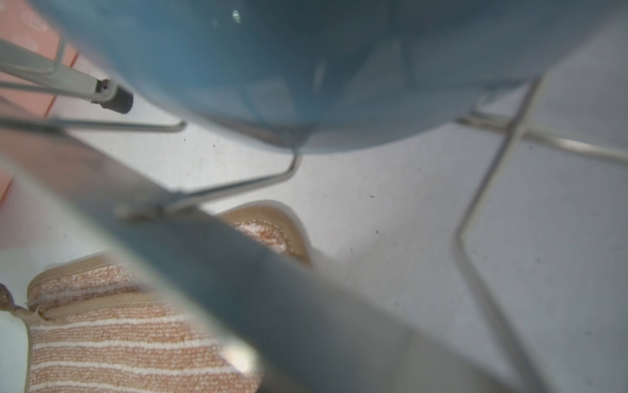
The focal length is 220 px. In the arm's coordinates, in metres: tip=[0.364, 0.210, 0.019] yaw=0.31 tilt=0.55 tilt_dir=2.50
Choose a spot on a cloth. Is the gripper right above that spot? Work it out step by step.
Cloth: at (118, 340)
Where the gripper would land: (311, 318)
Error right in the image ≈ -0.118 m
Error up in the image ≈ -0.030 m
Image right, in the arm's axes = (cos(yaw), sin(yaw)) = (cos(0.31), sin(0.31)) = (0.952, 0.305)
Image up, in the arm's axes = (-sin(yaw), cos(yaw)) = (-0.305, 0.952)
Move = error right × image right + error up × image up = -0.118 × (0.952, 0.305) + (-0.030) × (-0.305, 0.952) = (-0.103, -0.065) m
Target = tip + move = (0.364, 0.210) + (-0.103, -0.065) = (0.261, 0.145) m
Distance to move = √((-0.103)² + (-0.065)²) = 0.122 m
Lined up (within 0.02 m)? 0.122 ≥ 0.02, so no
